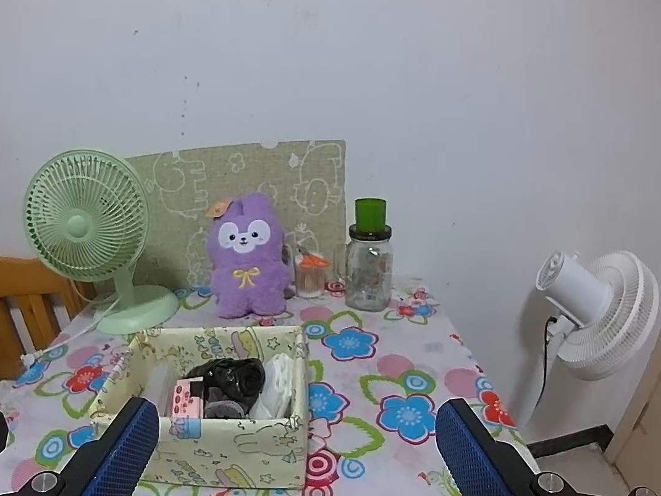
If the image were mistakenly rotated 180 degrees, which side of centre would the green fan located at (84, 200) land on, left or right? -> Right
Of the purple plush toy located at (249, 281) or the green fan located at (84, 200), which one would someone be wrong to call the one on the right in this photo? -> The green fan
